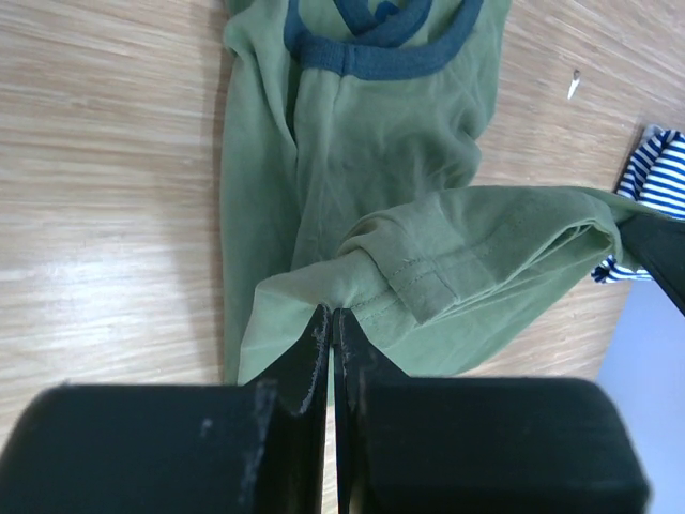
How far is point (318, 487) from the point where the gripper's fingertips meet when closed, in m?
0.084

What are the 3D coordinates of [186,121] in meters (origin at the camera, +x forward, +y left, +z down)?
(0.209, 0.078, -0.069)

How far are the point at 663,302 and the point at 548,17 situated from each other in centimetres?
49.2

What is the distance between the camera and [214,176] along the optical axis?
0.738 ft

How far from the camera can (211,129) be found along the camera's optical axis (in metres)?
0.216

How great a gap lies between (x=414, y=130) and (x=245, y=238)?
0.401 feet

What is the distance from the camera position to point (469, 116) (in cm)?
28.5

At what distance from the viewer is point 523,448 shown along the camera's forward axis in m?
0.031

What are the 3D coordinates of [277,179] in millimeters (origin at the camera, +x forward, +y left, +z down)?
(228, 36, -43)

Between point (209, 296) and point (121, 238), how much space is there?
5.9 centimetres

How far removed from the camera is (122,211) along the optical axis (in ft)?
0.676

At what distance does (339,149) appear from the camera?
23.9 cm

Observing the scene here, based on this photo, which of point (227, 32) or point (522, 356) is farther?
point (522, 356)

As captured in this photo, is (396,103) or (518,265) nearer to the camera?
(518,265)

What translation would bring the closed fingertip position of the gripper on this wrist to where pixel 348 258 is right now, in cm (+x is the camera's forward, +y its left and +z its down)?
(1.2, -0.5, -1.9)

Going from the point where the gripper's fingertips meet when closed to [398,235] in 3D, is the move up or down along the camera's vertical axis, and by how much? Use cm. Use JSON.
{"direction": "up", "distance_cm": 2.8}

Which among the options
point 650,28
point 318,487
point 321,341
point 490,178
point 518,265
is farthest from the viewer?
point 650,28

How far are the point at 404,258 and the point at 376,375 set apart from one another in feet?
0.286

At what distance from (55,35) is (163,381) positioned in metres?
0.182

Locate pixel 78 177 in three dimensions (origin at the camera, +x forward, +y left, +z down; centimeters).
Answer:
(19.1, 12.2, -3.8)

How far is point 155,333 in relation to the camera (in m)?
0.236

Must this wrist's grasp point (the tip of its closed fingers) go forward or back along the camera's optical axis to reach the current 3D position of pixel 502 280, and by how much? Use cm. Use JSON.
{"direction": "forward", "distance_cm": 3.3}

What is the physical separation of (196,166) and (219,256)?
0.053 m

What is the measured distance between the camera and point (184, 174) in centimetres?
21.6

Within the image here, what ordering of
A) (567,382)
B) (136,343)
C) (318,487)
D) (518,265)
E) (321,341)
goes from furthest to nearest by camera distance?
(136,343), (518,265), (321,341), (318,487), (567,382)

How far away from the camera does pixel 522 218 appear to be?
0.186m

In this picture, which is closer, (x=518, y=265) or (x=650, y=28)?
(x=518, y=265)
